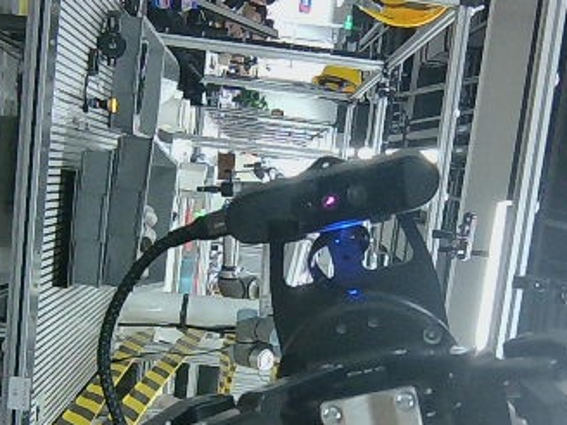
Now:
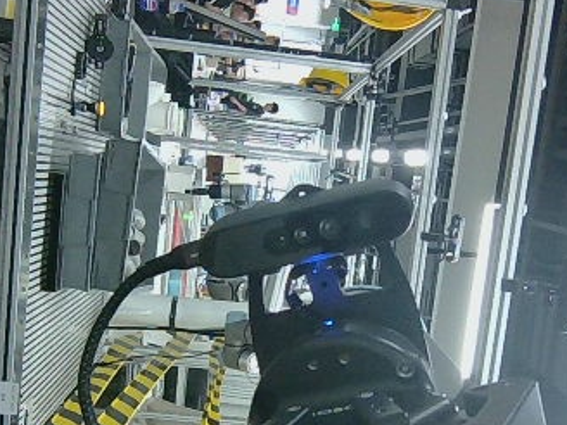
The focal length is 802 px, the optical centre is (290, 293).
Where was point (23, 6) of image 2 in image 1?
[36, 2]
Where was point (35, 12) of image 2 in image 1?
[48, 9]
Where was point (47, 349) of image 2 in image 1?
[59, 345]
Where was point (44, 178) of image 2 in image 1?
[56, 175]
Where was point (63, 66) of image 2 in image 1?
[75, 63]
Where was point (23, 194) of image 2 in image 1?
[35, 190]
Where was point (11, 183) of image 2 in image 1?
[23, 180]
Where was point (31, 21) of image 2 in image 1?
[44, 18]
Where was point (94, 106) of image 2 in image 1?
[106, 102]
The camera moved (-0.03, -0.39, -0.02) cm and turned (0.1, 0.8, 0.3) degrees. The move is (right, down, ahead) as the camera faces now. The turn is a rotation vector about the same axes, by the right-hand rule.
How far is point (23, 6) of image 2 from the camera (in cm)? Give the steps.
Same point in image 1: (36, 2)
Lens distortion: small
Without the rotation = (36, 2) rotated by (-0.1, -0.8, -0.3) degrees = (22, 4)
Disparity in y = 4 - 6 = -2 px, too small to triangulate
Depth by eye: about 180.7 cm
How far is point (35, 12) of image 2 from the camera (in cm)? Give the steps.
Same point in image 1: (48, 9)
Lens distortion: small
Without the rotation = (48, 9) rotated by (-0.1, -0.8, -0.3) degrees = (34, 11)
Disparity in x = 34 - 35 = -1 px, too small to triangulate
Depth by eye: about 181.1 cm
